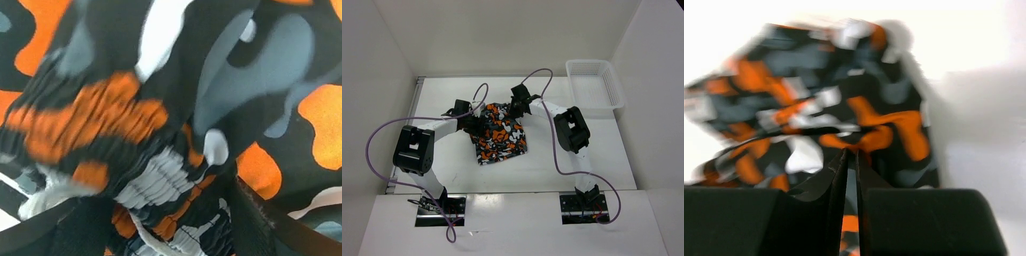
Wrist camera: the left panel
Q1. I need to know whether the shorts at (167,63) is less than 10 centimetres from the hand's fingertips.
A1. Yes

